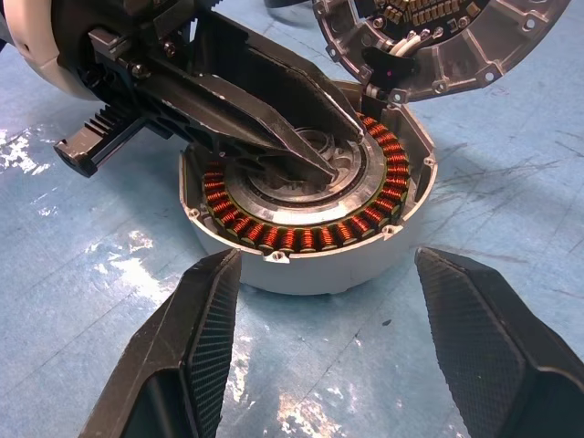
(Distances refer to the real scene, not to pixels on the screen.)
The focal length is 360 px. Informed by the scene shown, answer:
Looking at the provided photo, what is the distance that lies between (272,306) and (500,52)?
11.8 centimetres

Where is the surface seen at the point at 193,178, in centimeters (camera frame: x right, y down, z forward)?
(-3.5, -1.6, 13.7)

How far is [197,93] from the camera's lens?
119 mm

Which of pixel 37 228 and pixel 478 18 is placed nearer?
pixel 478 18

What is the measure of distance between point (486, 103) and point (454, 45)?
3.27 inches

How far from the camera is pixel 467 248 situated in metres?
0.141

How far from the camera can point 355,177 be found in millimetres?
130

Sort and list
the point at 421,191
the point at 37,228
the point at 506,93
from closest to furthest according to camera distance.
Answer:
1. the point at 421,191
2. the point at 37,228
3. the point at 506,93

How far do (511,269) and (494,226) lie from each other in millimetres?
20

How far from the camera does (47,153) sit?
0.193 metres

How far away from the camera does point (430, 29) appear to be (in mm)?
131

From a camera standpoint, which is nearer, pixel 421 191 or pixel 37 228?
pixel 421 191

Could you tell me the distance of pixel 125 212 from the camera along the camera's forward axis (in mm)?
166

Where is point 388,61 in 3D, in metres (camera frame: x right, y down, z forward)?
(0.040, -0.063, 0.140)

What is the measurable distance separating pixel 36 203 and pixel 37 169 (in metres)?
0.025

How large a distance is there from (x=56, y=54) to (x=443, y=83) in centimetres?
13.9

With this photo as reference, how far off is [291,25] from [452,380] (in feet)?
0.839

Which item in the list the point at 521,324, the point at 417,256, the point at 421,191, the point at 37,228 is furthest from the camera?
the point at 37,228

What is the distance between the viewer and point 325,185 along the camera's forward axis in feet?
0.420

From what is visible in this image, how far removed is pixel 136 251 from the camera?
6.05 inches

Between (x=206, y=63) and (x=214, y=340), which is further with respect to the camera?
(x=206, y=63)

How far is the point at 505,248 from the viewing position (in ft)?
0.460

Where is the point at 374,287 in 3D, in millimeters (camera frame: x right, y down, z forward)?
(33, 25, 136)
